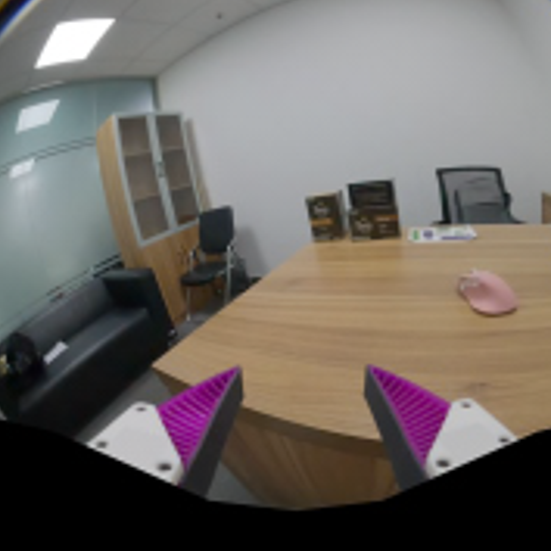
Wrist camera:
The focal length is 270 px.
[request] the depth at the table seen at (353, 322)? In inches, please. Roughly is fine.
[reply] 16 inches
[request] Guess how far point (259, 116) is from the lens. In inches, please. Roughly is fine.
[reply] 80 inches
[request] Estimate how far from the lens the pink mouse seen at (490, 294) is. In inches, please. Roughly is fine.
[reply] 12 inches
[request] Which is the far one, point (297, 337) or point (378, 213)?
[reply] point (378, 213)
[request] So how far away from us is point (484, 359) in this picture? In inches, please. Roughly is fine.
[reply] 9 inches
